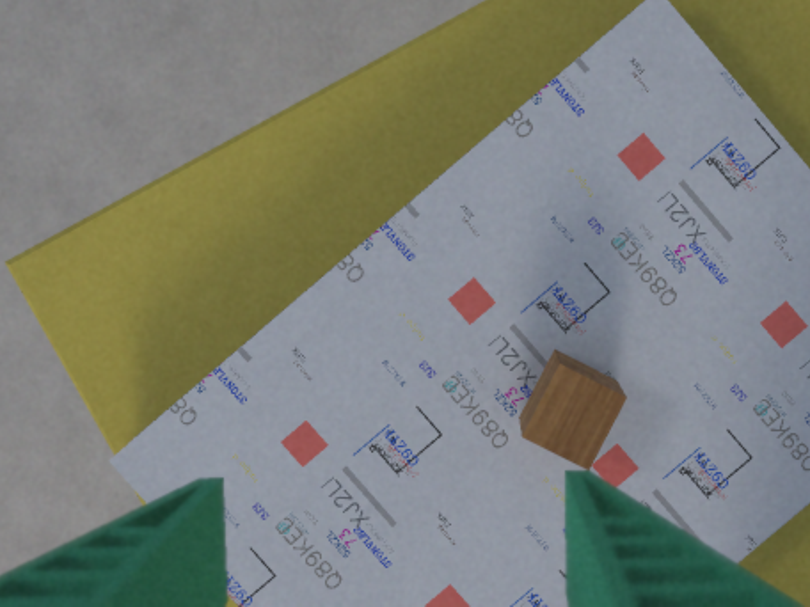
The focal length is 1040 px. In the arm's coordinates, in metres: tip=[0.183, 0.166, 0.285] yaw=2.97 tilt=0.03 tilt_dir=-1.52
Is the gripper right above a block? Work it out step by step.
Block: at (571, 409)
Where the gripper would land: (446, 280)
Offset right in the picture ≈ 0.039 m
Offset up in the picture ≈ -0.039 m
Picture right, in the arm's axes = (cos(yaw), sin(yaw)) = (cos(2.97), sin(2.97)) = (-0.985, 0.171)
Picture up, in the arm's axes = (-sin(yaw), cos(yaw)) = (-0.171, -0.985)
Move = offset right × picture right + offset up × picture up = 0.039 × (-0.985, 0.171) + (-0.039) × (-0.171, -0.985) = (-0.032, 0.045) m
Target = tip + move = (0.183, 0.166) + (-0.032, 0.045) = (0.151, 0.211) m
Length of the move = √((-0.032)² + 0.045²) = 0.055 m
Lined up (within 0.02 m)? 0.055 ≥ 0.02, so no
